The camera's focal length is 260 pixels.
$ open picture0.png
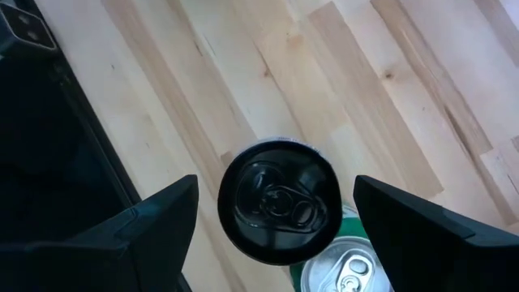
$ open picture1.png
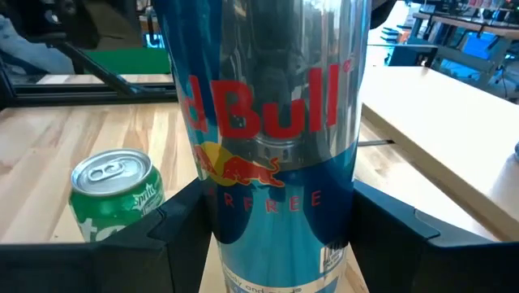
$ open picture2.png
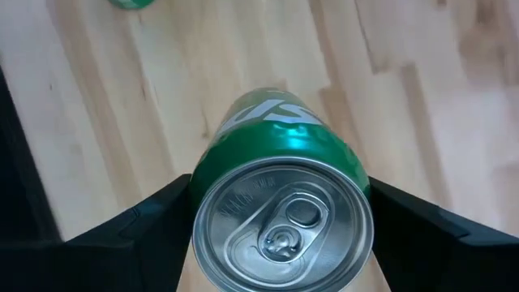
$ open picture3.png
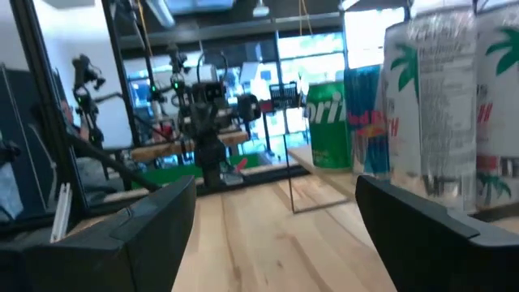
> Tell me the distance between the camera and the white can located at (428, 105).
roughly 0.176 meters
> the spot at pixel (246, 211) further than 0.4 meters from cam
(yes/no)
yes
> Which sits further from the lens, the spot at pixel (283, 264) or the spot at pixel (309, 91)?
the spot at pixel (283, 264)
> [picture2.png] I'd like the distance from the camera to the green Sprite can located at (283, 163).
roughly 0.079 meters
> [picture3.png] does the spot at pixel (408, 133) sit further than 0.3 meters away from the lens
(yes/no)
no
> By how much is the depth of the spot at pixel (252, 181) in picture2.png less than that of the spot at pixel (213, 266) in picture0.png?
0.205 meters
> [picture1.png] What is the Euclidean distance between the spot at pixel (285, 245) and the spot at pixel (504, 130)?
roughly 0.289 meters
